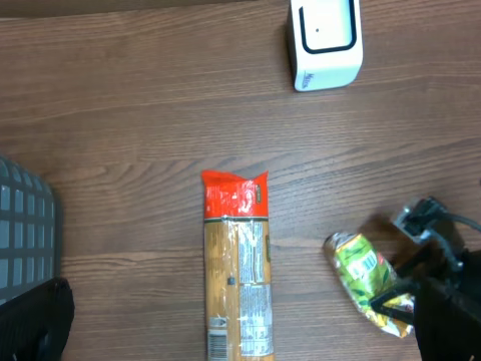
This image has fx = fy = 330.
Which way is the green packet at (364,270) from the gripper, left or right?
right

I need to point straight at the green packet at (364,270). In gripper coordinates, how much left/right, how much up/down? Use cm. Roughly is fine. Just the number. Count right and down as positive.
[15, 19]

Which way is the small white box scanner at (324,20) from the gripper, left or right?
right

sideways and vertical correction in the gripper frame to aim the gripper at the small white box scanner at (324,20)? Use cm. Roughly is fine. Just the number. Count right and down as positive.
[11, -8]

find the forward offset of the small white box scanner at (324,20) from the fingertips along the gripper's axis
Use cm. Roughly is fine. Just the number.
40

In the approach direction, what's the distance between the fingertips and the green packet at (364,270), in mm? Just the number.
229

